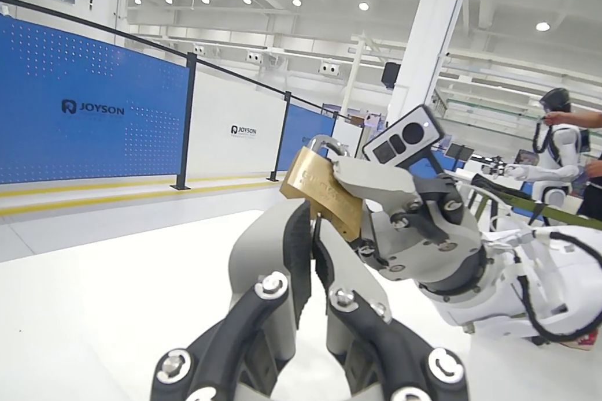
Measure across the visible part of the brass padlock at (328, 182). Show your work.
Physical size ≈ 4.3 cm
Opposite edges: (295, 155), (361, 209)
Size in pixels = √((361 - 295)² + (209 - 155)²) = 85 px
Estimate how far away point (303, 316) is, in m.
0.415
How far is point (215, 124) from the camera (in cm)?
265.0
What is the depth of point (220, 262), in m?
0.497
